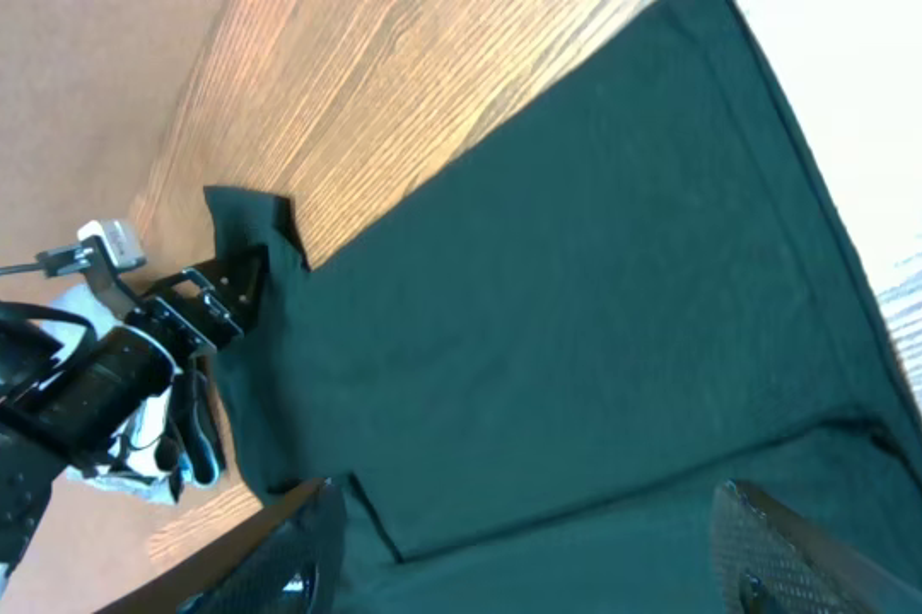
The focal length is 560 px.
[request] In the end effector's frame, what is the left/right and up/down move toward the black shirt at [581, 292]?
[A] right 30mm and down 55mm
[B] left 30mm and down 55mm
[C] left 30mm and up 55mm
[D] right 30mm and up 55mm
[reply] A
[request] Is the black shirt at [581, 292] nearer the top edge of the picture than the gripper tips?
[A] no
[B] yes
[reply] B
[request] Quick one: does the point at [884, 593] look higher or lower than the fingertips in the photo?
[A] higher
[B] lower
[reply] B
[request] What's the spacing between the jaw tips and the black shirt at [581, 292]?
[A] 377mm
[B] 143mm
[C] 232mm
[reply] C
